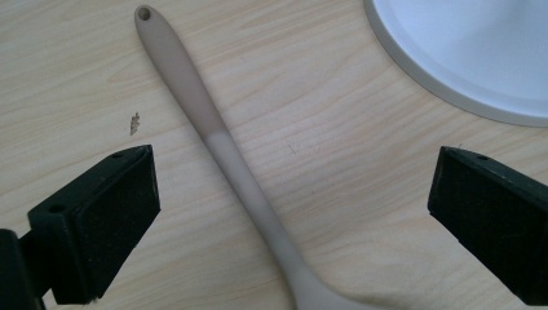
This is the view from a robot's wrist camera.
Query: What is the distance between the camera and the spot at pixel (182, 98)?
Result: 6.7 in.
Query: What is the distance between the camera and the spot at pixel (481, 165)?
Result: 3.0 in.
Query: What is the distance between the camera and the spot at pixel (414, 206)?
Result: 6.4 in.
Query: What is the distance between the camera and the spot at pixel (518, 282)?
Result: 2.6 in.
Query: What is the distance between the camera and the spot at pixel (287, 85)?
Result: 7.4 in.
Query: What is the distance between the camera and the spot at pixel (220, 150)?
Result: 6.2 in.
